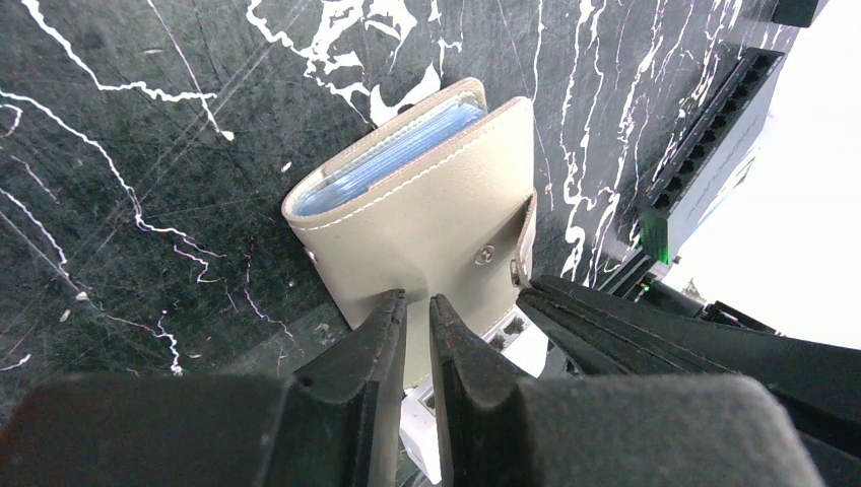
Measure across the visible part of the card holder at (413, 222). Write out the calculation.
Real size ~ 7.8 cm
Opposite edges: (333, 298), (532, 165)
Size in the image = sqrt((532 - 333)**2 + (298 - 165)**2) = 239 px
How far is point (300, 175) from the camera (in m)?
0.12
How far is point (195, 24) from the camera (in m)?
0.09
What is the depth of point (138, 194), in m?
0.09
